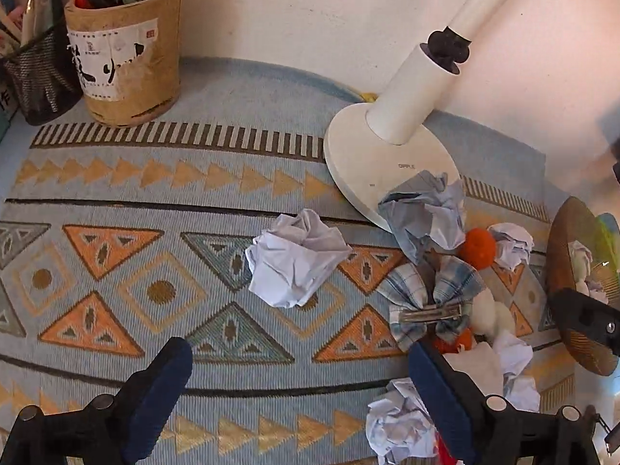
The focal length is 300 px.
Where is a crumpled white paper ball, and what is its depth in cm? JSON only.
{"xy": [298, 265], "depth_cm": 16.7}
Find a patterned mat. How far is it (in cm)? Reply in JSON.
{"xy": [108, 275], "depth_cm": 17.7}
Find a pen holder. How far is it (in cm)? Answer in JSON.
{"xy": [127, 58], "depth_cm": 15.3}
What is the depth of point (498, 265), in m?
0.282
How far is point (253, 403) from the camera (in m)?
0.177
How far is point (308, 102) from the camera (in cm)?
28.0
